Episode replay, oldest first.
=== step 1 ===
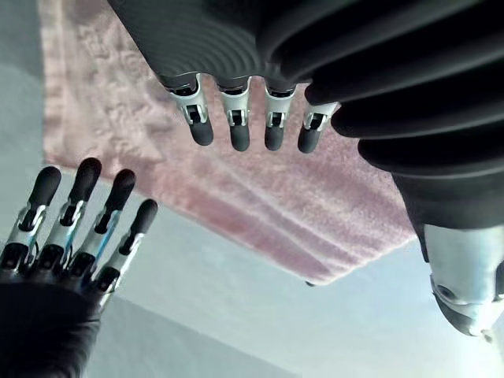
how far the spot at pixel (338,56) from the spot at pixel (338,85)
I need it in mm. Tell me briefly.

Best guess: 8 mm.

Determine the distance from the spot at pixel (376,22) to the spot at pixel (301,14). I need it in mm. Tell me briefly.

About 15 mm apart.

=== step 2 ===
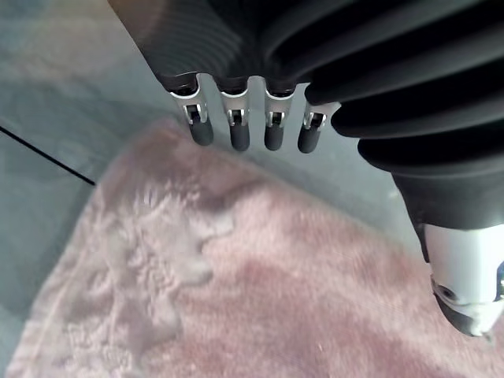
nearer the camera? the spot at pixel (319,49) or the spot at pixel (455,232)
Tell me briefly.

The spot at pixel (319,49), it seems.

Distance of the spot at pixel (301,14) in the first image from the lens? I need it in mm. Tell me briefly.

That's 50 mm.

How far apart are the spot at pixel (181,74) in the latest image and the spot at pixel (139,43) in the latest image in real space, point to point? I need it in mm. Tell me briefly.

Looks like 15 mm.

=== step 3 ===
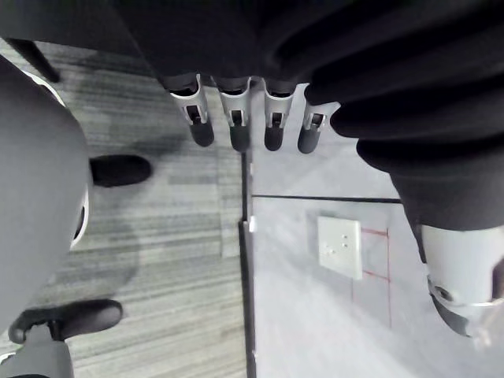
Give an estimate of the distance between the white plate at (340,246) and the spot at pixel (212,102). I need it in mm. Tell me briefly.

Approximately 512 mm.

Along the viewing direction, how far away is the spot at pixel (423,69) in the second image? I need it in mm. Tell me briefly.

Maybe 49 mm.

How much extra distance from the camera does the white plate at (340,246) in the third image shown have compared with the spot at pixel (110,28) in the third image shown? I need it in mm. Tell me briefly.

It's 85 mm deeper.

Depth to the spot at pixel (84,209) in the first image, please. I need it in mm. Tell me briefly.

Around 186 mm.

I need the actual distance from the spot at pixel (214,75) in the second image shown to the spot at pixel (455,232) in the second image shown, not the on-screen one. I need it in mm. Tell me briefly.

My estimate is 97 mm.

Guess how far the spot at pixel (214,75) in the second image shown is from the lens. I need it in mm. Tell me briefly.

Close to 83 mm.

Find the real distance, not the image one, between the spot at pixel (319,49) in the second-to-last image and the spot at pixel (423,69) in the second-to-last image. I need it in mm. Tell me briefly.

23 mm

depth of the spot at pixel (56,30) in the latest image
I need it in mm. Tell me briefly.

Roughly 292 mm.

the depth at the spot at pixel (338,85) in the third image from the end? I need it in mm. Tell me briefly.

Somewhere near 63 mm.

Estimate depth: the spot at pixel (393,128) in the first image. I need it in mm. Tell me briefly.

Maybe 64 mm.

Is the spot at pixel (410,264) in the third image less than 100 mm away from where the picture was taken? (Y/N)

N

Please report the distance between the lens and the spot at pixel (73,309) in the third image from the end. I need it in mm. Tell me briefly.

Roughly 161 mm from the viewpoint.

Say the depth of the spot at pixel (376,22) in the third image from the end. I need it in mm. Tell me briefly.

Looks like 46 mm.

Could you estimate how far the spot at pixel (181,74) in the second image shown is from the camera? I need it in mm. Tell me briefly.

It's about 85 mm away.

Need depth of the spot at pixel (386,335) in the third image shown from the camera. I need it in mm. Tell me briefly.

Close to 327 mm.

